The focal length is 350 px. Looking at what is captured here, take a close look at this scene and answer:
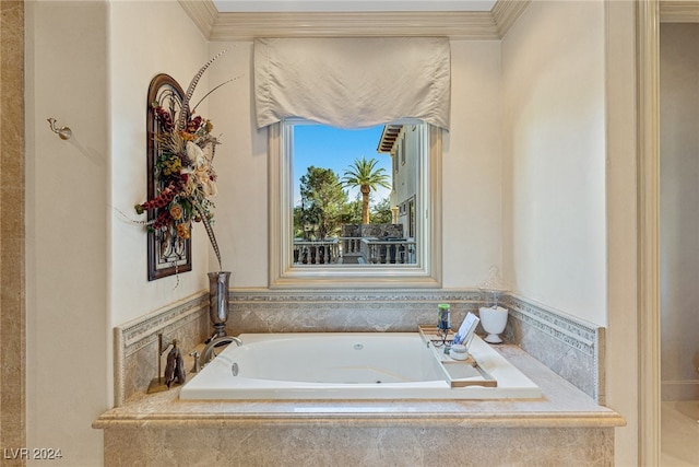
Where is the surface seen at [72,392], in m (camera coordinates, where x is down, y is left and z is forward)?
(0.62, 1.09, 1.36)

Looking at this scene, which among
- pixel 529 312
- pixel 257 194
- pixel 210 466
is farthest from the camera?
pixel 257 194

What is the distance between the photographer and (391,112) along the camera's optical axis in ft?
7.42

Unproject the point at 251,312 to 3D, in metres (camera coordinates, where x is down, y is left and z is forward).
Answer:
(0.52, 0.65, 2.30)

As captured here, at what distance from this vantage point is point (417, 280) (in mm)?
2338

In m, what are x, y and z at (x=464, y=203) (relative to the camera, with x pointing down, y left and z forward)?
(-0.20, -0.77, 2.31)

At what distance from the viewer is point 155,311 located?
5.40 ft

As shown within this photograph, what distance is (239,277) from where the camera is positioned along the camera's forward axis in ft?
7.57

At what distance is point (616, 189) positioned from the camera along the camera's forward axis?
1400 millimetres

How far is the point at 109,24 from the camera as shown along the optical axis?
4.51 ft

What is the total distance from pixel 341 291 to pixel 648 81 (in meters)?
1.85

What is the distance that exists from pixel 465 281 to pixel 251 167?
1619 mm

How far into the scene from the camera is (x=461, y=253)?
91.0 inches

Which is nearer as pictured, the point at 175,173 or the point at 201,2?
the point at 175,173

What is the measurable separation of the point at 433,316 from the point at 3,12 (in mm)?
2574

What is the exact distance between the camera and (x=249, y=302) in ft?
7.54

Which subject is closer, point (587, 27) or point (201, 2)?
point (587, 27)

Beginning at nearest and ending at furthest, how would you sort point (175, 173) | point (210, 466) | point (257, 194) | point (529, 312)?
point (210, 466) < point (175, 173) < point (529, 312) < point (257, 194)

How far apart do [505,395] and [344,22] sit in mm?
2275

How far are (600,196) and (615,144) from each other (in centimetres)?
21

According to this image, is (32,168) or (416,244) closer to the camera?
(32,168)

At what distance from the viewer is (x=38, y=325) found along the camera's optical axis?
1.37 meters

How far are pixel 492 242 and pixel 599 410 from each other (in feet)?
3.78
